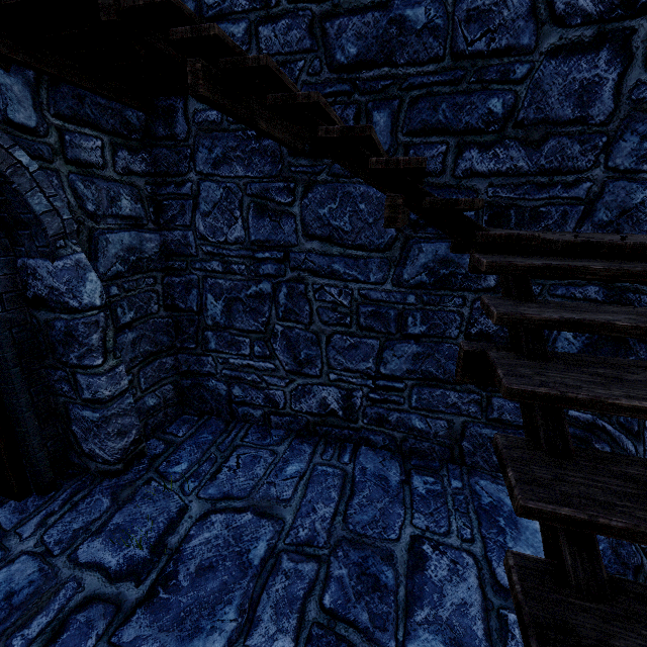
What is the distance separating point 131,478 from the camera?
4.23 meters

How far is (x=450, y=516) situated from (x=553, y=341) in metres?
2.39

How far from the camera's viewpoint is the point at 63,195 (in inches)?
134

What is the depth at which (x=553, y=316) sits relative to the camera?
138 cm

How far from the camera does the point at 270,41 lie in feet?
12.0

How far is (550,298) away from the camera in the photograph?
3.67 metres

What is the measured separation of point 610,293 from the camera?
3.47 metres

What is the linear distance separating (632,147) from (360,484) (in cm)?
468

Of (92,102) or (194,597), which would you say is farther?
(92,102)

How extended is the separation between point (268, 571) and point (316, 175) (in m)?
4.33

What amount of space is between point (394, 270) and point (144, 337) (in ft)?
11.9

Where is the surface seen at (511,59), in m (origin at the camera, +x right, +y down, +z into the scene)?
(1.83, -2.57, 3.15)

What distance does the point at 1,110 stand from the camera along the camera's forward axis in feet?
9.33

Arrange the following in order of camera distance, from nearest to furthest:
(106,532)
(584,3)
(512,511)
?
(584,3) < (106,532) < (512,511)

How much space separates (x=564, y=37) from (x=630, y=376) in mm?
3506

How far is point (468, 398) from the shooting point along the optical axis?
427cm

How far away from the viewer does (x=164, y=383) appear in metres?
5.15

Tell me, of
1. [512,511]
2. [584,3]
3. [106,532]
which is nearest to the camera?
[584,3]

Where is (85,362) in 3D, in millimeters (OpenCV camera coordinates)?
(-2721, 445, 3697)

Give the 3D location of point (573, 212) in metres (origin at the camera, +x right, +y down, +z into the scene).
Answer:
(2.61, -1.16, 3.38)

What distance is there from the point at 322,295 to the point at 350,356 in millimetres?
936

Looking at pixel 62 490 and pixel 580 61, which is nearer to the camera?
pixel 580 61

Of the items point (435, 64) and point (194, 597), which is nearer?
point (194, 597)
